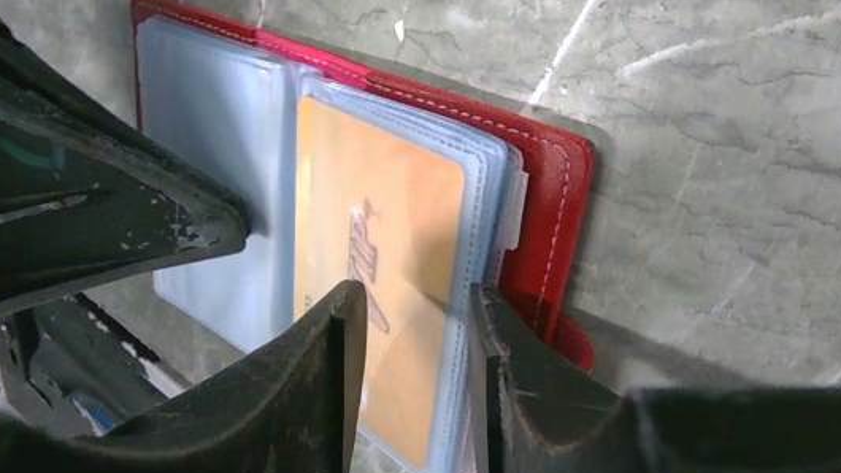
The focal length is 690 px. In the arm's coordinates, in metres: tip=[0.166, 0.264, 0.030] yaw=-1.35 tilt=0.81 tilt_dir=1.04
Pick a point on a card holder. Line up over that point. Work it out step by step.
Card holder: at (218, 88)
Spot straight below the gripper: (442, 284)
Gap right in the image ≈ -0.081 m
Gap up in the image ≈ 0.036 m
Image right, in the arm's axes = (cos(yaw), sin(yaw)) = (cos(-1.35), sin(-1.35)) = (0.219, -0.976)
Image up, in the arm's axes = (-sin(yaw), cos(yaw)) = (0.976, 0.219)
Move = gap right × image right + gap up × image up = -0.081 × (0.219, -0.976) + 0.036 × (0.976, 0.219) = (0.017, 0.087) m
Goal = tip + move = (0.166, 0.264) + (0.017, 0.087) = (0.183, 0.351) m
Length of the move = √(0.017² + 0.087²) = 0.089 m
Lined up to begin with (within 0.02 m)? 0.089 ≥ 0.02, so no
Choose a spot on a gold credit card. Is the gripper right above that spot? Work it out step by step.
Gold credit card: at (381, 184)
Spot straight below the gripper: (442, 284)
Gap right in the image ≈ -0.018 m
Gap up in the image ≈ 0.020 m
Image right, in the arm's axes = (cos(yaw), sin(yaw)) = (cos(-1.35), sin(-1.35)) = (0.219, -0.976)
Image up, in the arm's axes = (-sin(yaw), cos(yaw)) = (0.976, 0.219)
Move = gap right × image right + gap up × image up = -0.018 × (0.219, -0.976) + 0.020 × (0.976, 0.219) = (0.016, 0.022) m
Goal = tip + move = (0.166, 0.264) + (0.016, 0.022) = (0.182, 0.286) m
Length of the move = √(0.016² + 0.022²) = 0.027 m
Lined up (within 0.02 m)? 0.027 ≥ 0.02, so no
